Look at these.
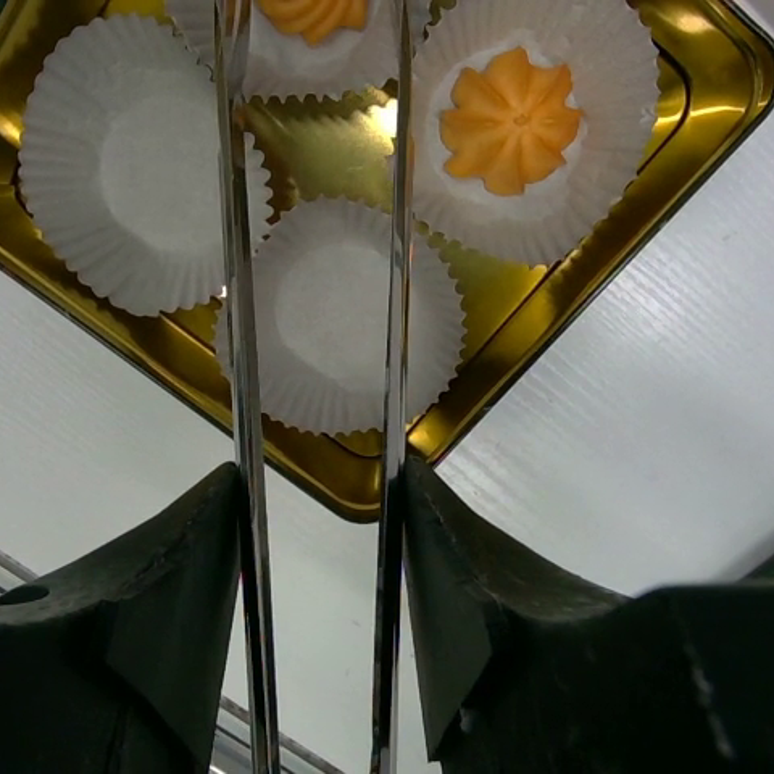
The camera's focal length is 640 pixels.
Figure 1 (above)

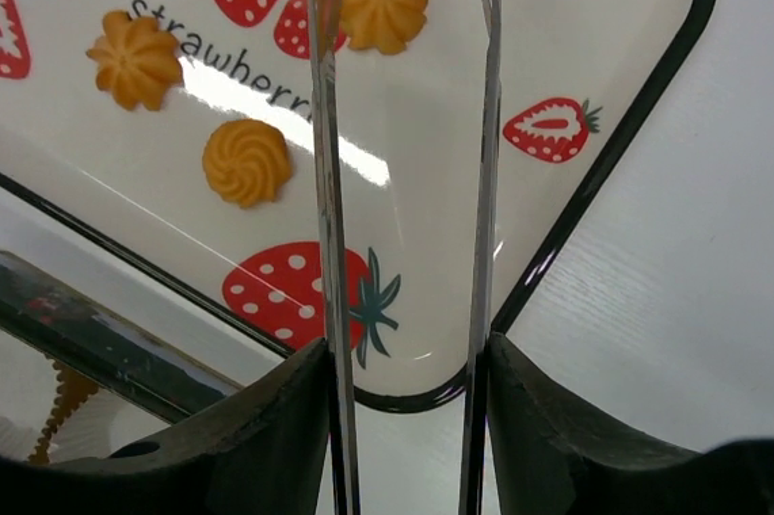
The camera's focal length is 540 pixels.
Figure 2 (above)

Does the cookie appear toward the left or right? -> Left
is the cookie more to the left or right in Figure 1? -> Right
